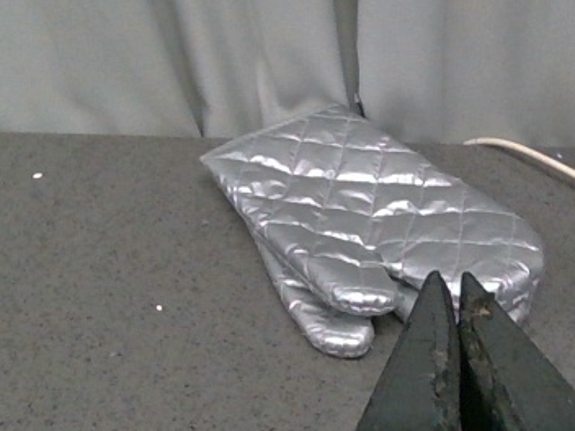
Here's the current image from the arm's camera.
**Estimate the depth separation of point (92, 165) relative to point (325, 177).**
Something like 8.5 cm.

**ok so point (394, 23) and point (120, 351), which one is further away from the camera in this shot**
Probably point (394, 23).

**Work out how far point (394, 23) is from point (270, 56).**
They're about 11.5 cm apart.

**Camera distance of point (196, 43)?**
58.1 cm, roughly.

